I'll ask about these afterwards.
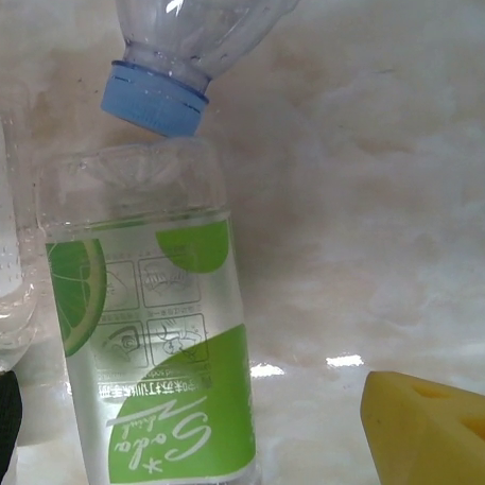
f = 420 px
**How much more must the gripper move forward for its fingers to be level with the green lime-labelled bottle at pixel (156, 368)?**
around 0.7 inches

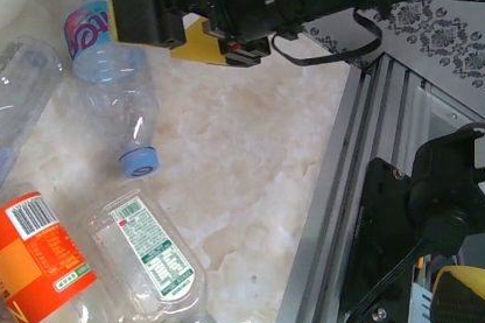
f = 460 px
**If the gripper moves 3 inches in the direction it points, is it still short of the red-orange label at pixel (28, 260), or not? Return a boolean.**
true

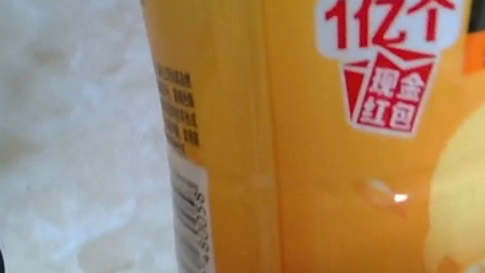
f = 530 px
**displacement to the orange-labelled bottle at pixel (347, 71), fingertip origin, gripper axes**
0.4 inches right, 1.8 inches up, 0.7 inches back

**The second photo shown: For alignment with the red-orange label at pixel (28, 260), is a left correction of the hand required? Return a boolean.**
true

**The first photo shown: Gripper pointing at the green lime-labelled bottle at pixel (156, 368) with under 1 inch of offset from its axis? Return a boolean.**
true

